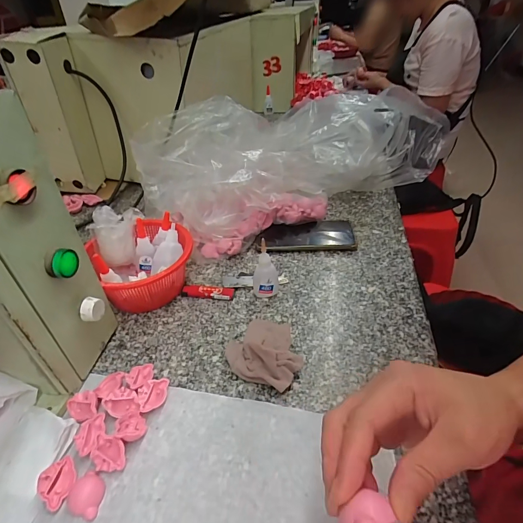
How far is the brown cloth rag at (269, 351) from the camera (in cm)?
39.9
